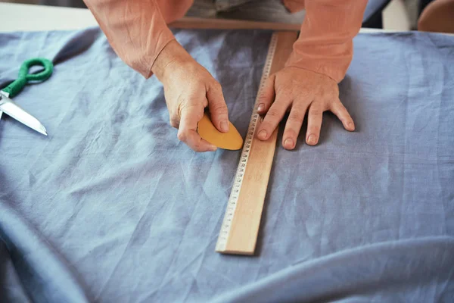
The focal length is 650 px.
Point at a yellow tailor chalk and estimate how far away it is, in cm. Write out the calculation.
Location: (219, 136)
Opposite edges: (198, 124), (242, 145)
Apparent size = √((242 - 198)² + (145 - 124)²) = 49 px
Actual size ≈ 6.7 cm
Distance = focal length × actual size / apparent size = 650 × 6.7 / 49 = 88.9 cm
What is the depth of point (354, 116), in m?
0.94
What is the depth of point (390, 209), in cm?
81.1
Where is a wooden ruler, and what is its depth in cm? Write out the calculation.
Location: (253, 167)
Opposite edges: (235, 254), (282, 32)
Apparent size = √((282 - 235)² + (254 - 32)²) = 227 px
Actual size ≈ 29.5 cm
Distance = focal length × actual size / apparent size = 650 × 29.5 / 227 = 84.5 cm
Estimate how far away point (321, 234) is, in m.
0.79
